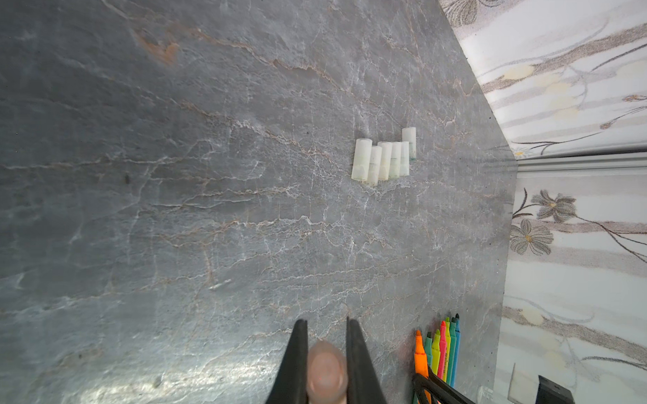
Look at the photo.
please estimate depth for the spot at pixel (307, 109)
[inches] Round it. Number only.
7
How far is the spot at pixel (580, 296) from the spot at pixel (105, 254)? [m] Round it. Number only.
0.92
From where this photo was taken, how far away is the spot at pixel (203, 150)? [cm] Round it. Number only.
14
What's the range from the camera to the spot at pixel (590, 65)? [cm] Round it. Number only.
40
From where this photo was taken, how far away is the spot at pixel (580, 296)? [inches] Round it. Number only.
23
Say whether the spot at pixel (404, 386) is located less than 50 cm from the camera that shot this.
yep
